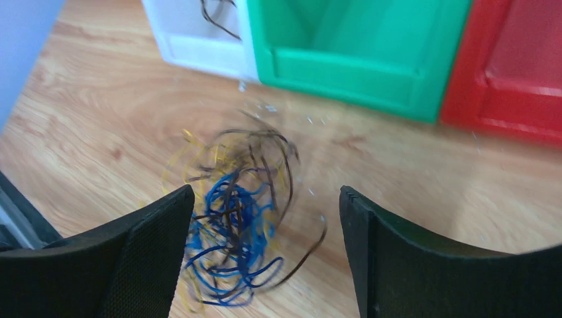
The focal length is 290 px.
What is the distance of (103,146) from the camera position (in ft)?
1.112

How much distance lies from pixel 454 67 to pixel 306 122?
108 millimetres

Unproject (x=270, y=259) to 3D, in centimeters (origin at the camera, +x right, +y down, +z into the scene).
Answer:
(-0.5, 7.3, 20.4)

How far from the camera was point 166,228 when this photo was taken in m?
0.111

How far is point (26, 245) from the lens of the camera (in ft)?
1.188

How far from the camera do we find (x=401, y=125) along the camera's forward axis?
186 mm

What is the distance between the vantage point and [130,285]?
84 millimetres

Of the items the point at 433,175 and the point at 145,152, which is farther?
the point at 145,152

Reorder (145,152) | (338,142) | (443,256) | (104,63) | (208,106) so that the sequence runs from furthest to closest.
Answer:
(104,63) → (145,152) → (208,106) → (338,142) → (443,256)

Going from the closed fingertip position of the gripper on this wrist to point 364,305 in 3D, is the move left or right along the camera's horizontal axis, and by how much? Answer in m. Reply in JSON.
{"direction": "right", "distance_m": 0.038}

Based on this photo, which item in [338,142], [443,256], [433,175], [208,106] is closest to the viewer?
[443,256]

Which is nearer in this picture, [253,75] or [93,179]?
[253,75]

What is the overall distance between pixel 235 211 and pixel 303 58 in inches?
4.67

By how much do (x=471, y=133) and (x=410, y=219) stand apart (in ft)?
0.203

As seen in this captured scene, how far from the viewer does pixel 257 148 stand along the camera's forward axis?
0.768 ft

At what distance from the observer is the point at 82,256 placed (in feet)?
0.209

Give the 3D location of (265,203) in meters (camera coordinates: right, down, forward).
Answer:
(-0.010, 0.035, 0.218)

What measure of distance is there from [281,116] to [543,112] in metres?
0.157

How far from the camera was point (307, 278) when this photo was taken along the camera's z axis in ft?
0.619

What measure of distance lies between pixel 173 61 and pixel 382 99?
19.7 centimetres

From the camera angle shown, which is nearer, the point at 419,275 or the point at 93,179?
the point at 419,275

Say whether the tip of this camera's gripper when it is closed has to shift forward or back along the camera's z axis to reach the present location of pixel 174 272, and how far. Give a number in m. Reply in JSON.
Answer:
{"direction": "back", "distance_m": 0.030}

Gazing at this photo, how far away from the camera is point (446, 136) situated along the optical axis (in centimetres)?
17.2

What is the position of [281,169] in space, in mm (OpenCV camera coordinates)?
(3, 10, 218)

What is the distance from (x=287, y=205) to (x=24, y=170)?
436mm

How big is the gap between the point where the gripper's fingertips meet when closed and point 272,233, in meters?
0.070

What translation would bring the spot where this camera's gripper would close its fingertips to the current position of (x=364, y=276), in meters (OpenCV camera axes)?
(0.038, 0.025, -0.043)
